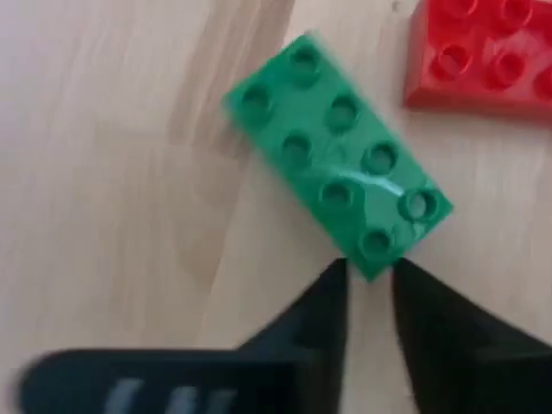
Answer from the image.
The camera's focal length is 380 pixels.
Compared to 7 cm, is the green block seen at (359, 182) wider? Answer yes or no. no
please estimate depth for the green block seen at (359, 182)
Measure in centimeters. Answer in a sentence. In this image, the depth of the green block seen at (359, 182) is roughly 10.1 cm.
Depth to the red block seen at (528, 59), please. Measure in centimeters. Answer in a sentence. As far as I can tell, the red block seen at (528, 59) is 10.7 cm from the camera.
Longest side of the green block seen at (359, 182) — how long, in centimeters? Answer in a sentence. The object referred to as the green block seen at (359, 182) is roughly 6.3 cm long.
